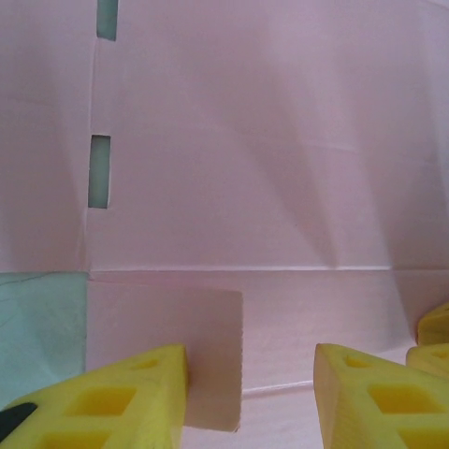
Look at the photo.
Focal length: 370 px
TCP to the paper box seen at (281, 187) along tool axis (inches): 1.9
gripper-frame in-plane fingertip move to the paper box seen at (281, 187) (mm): 11 to the right, 30 up
